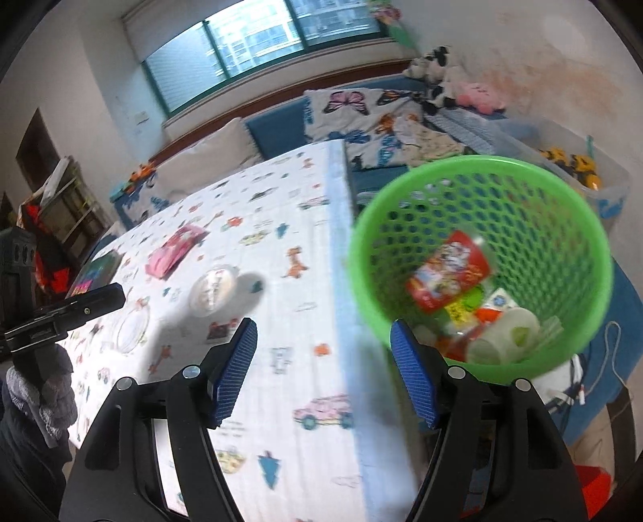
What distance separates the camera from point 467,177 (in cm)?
27.0

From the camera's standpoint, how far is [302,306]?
9.37 inches

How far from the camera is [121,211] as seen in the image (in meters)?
1.32

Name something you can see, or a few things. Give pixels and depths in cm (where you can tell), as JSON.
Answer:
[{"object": "blue cushioned bench", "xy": [281, 129], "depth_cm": 115.7}, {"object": "butterfly-print pillow", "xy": [354, 109], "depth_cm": 100.8}, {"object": "wide teal-framed window", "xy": [257, 44]}, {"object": "beige pillow", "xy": [209, 161], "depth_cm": 111.1}]

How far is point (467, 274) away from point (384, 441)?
0.22m

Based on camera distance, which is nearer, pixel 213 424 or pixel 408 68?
pixel 213 424

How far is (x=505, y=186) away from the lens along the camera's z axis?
0.802 feet

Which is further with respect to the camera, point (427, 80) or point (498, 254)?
point (427, 80)

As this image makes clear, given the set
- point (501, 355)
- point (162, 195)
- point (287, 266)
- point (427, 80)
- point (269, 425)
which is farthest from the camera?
point (162, 195)

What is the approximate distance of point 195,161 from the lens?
1.11 meters

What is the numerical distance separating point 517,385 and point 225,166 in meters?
1.32

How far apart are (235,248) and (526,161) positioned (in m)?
0.71

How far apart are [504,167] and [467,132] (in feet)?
2.52

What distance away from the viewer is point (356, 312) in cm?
21.2

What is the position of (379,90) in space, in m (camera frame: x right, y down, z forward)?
(0.273, -0.827, 0.990)

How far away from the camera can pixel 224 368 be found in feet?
0.25

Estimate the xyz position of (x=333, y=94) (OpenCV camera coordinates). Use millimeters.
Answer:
(47, -789, 1004)

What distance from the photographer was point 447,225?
0.32 m
